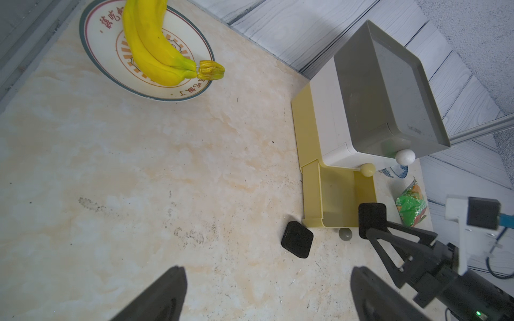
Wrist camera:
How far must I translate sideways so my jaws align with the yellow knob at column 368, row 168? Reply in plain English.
8.2 inches right to line up with the yellow knob at column 368, row 168.
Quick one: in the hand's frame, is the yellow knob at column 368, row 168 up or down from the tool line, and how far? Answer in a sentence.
For the arm to point straight at the yellow knob at column 368, row 168, its up/down shift in the gripper frame is 2.8 inches down.
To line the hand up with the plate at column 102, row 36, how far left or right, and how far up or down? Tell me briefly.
Just 10.1 inches left and 5.4 inches up.
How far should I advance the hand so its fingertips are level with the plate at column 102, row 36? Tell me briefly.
Something like 11.2 inches.
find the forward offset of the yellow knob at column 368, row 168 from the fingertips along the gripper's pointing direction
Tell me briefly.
9.9 inches or so.
